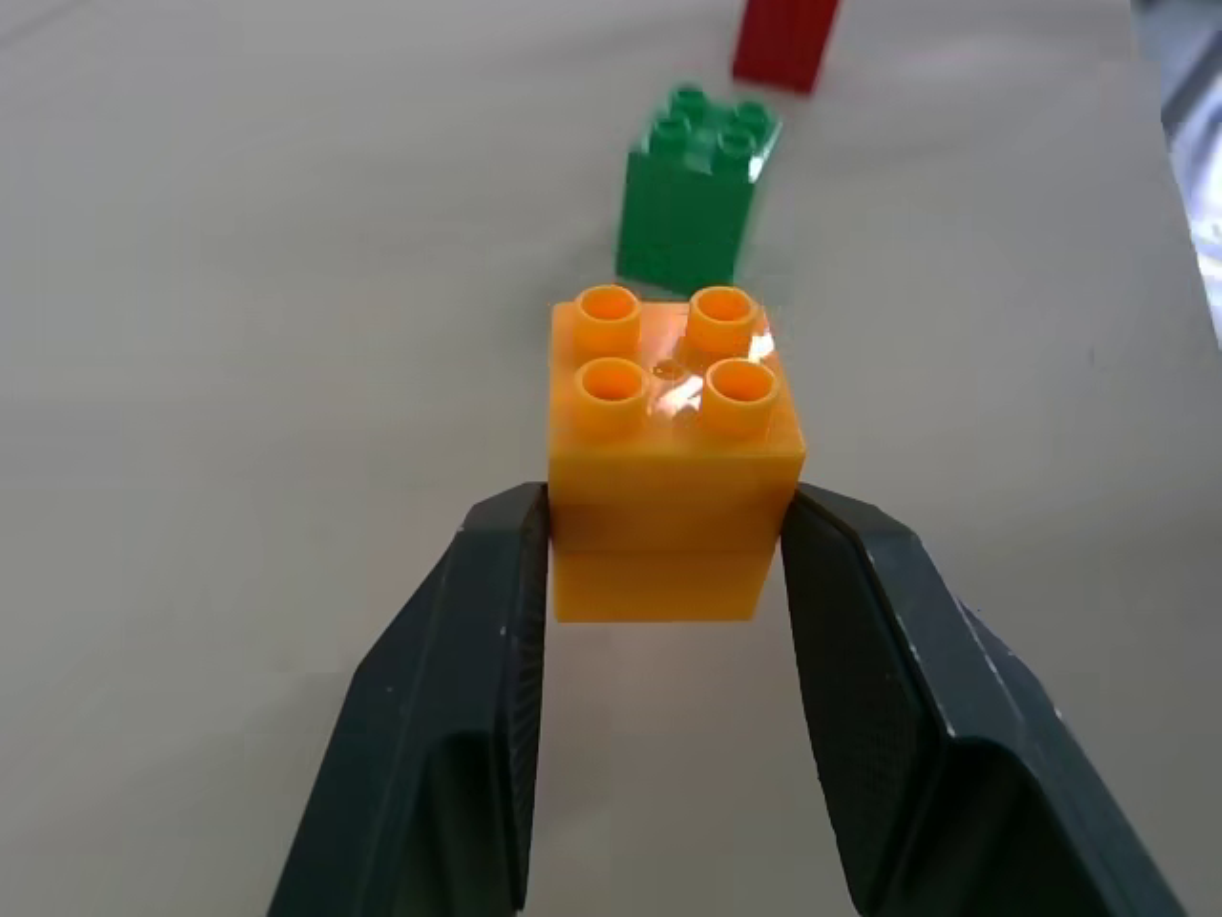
> Before I pick it up, is the orange-yellow cube at (x=674, y=455) wider than 0.52 inches?
yes
> Next: overall length of the orange-yellow cube at (x=674, y=455).
approx. 2 inches
> What's the distance from my viewpoint to the orange-yellow cube at (x=674, y=455)?
approx. 4 inches
